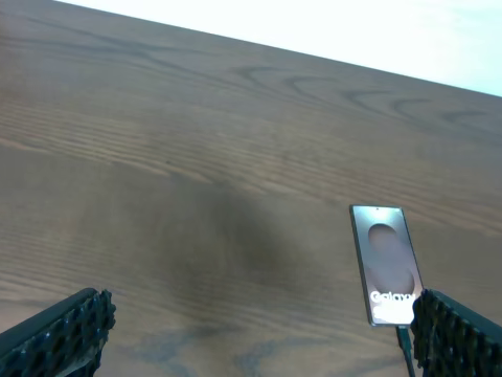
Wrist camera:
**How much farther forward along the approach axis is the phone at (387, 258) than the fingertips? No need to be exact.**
approx. 29 cm

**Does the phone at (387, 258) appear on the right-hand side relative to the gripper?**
yes

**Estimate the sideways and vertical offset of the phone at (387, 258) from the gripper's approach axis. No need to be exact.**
right: 16 cm / down: 21 cm

